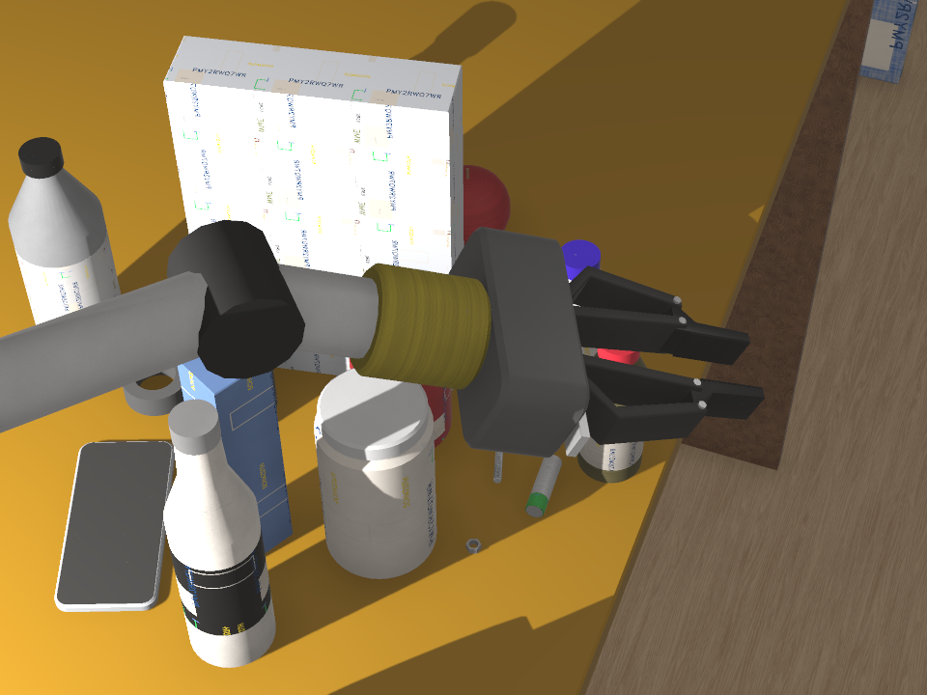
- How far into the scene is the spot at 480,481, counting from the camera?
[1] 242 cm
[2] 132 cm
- [2]
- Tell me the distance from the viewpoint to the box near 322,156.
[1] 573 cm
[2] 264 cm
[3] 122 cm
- [3]
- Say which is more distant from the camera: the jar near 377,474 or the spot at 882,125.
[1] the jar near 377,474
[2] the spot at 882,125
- [2]
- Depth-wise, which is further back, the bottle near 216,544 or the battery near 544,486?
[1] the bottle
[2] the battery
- [2]
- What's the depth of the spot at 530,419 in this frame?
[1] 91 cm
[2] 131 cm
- [1]
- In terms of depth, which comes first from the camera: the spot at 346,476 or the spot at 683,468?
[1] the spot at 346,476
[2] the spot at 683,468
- [1]
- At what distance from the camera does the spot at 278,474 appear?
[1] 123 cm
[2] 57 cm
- [1]
